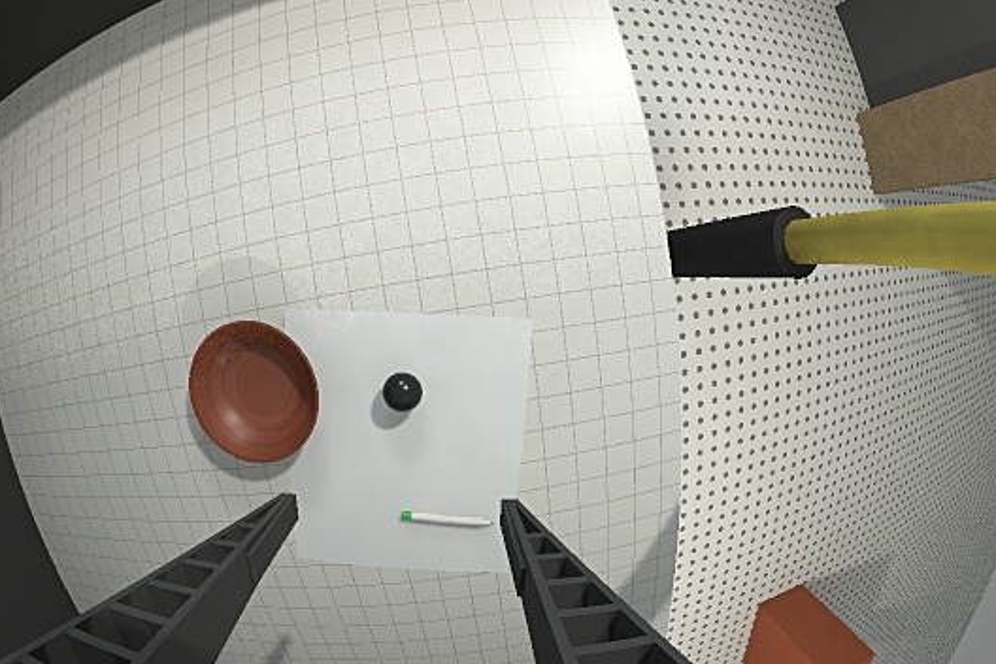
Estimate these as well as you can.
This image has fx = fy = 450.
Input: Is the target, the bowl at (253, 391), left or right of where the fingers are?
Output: left
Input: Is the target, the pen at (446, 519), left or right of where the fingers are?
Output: right
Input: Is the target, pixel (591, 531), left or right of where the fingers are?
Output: right
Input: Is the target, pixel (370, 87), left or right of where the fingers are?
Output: left
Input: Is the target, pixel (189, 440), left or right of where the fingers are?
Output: left
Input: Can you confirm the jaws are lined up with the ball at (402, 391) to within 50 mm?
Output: yes
